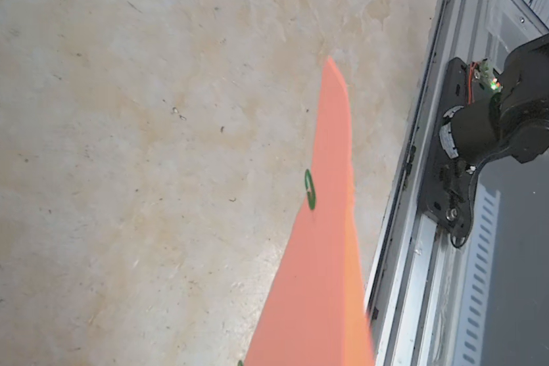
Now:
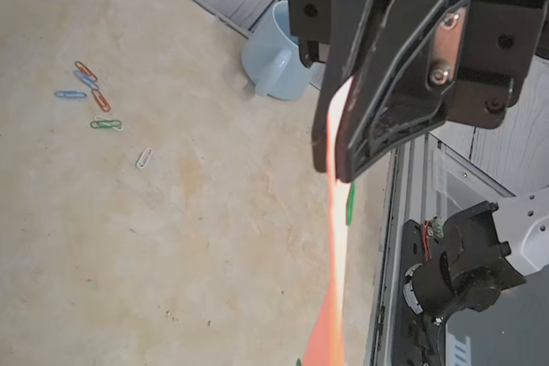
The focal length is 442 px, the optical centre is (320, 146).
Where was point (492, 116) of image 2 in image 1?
moved
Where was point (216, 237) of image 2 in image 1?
[236, 35]
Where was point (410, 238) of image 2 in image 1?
[454, 78]
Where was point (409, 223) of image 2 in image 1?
[454, 61]
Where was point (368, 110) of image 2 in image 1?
moved
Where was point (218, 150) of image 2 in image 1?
out of view
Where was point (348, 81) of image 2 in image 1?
moved
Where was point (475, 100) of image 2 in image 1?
moved
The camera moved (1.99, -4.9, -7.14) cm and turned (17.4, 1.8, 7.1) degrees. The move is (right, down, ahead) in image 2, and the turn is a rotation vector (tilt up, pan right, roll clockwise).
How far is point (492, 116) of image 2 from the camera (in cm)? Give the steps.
In image 1: it moved, so can't triangulate
Estimated depth ≈ 17.8 cm
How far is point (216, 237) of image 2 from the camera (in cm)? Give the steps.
In image 1: (236, 35)
Lens distortion: small, but non-square pixels can throw off triangulation
Estimated depth ≈ 44.3 cm
